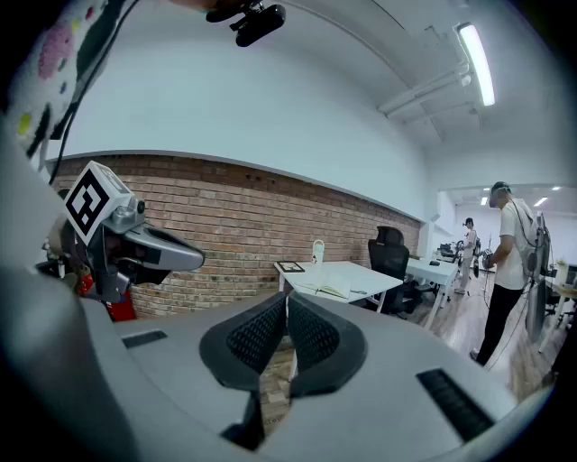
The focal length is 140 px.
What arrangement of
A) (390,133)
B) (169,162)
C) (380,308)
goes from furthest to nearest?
(390,133)
(380,308)
(169,162)

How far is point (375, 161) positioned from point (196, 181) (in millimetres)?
1710

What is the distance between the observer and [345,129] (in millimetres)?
1097

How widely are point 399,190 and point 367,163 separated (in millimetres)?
743

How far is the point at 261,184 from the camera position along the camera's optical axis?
3.232 ft

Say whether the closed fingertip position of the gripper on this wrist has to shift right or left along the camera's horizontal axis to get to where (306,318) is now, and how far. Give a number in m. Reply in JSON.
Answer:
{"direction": "right", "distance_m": 0.018}

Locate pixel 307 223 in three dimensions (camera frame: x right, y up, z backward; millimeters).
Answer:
(162, 28, -1146)

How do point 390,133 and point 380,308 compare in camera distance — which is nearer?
point 380,308

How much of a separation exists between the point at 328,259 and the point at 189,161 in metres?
1.40

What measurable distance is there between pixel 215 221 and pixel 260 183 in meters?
0.43

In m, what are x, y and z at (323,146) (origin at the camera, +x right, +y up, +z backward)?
(0.282, 0.657, -1.008)

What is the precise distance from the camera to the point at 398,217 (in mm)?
1723

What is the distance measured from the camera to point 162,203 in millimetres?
729

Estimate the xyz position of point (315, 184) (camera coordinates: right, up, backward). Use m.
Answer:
(0.239, 0.370, -1.156)

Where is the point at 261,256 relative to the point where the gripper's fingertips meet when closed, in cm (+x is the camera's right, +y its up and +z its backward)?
(-20.5, -17.7, -90.3)

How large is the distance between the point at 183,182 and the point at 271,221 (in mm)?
699

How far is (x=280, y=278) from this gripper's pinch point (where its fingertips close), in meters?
0.89

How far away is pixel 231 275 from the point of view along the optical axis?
0.93 metres

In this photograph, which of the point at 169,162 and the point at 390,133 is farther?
the point at 390,133

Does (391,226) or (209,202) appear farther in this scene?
(391,226)

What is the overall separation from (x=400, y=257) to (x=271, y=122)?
1.47 m

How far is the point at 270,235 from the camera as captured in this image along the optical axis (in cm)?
103.1

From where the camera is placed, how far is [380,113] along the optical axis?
4.398 ft

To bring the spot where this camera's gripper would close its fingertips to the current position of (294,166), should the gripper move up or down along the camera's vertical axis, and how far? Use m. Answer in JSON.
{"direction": "up", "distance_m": 0.482}

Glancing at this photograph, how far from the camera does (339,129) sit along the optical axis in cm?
106.9

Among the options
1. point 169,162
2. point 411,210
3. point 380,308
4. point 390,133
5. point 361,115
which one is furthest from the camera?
point 411,210

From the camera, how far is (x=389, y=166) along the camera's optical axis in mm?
1376
